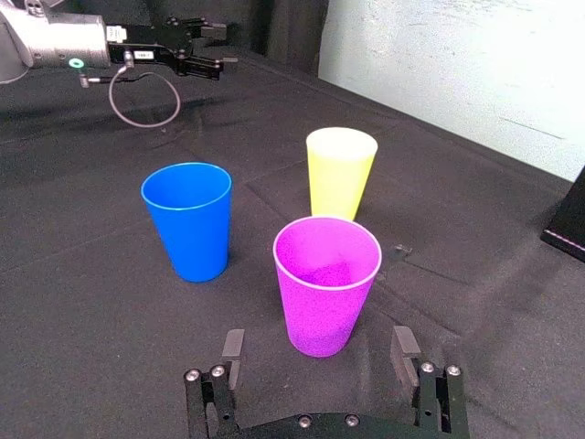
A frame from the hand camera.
Point to the purple cup, then give the depth in inches. Answer: (327, 274), 10 inches
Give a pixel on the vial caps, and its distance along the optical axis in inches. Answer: no vial caps in view
Which is further into the scene, the spot at pixel (409, 351) or the blue cup? Answer: blue cup
